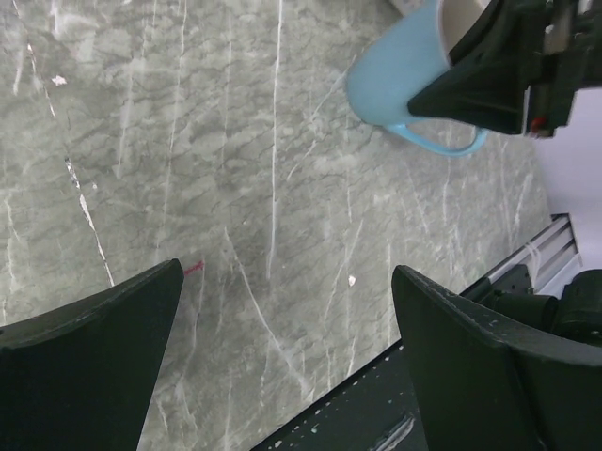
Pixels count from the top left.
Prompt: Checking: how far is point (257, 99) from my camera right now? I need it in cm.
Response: The camera is 27.5 cm from point (257, 99).

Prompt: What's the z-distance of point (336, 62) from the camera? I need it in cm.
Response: I'd estimate 32.7 cm.

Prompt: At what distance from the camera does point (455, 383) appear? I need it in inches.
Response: I'd say 3.4 in.

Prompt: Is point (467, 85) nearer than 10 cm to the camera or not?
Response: no

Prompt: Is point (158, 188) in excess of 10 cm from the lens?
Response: yes

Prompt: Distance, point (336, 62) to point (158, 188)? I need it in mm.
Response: Just about 198 mm.

